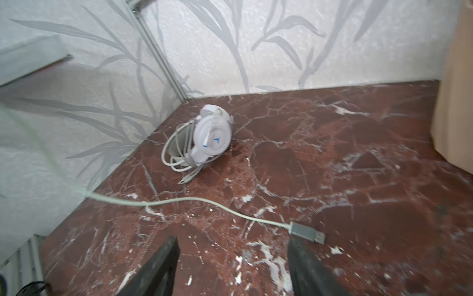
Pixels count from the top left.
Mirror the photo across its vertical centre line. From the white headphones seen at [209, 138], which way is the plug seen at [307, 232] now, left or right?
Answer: left
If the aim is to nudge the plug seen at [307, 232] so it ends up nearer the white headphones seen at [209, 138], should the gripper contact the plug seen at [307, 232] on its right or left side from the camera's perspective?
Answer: right
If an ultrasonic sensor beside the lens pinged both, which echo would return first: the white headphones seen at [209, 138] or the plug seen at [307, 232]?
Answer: the plug
